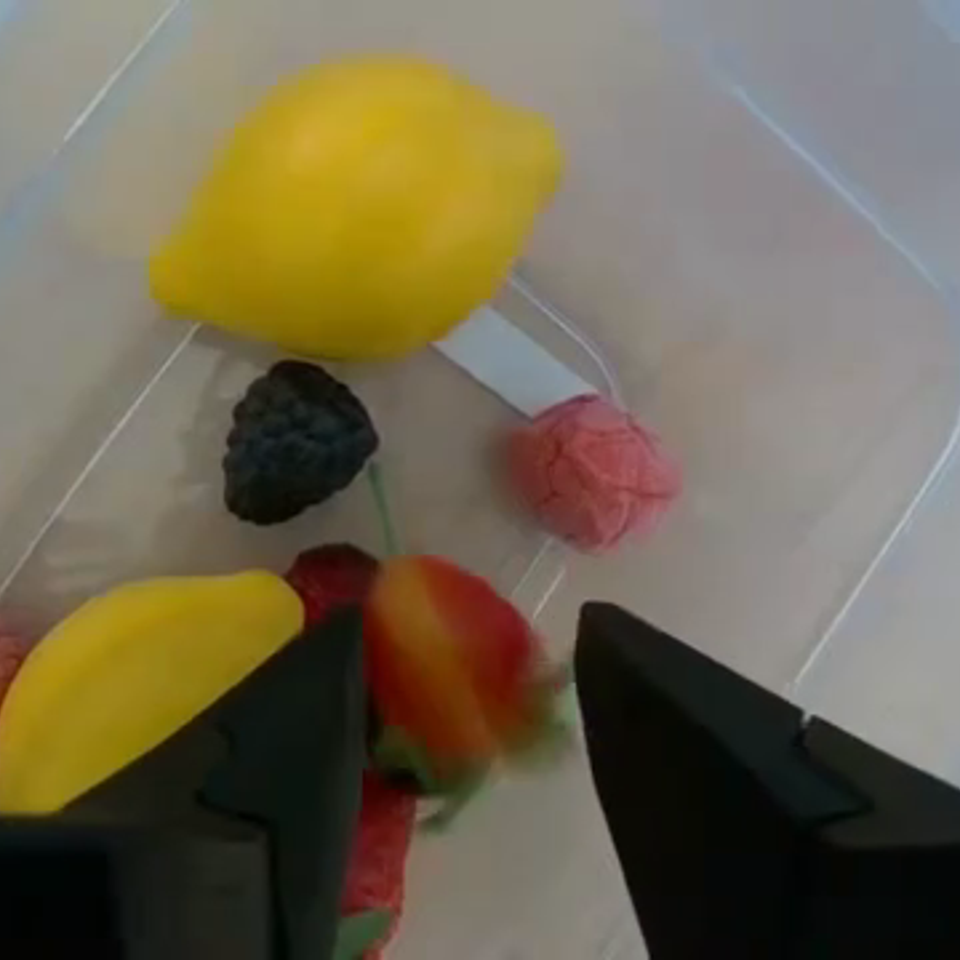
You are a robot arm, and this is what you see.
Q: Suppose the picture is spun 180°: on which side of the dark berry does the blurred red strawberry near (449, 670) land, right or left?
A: left
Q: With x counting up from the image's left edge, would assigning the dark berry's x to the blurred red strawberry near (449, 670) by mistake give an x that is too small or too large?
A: too small
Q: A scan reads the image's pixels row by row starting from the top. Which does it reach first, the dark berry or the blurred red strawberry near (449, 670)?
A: the dark berry
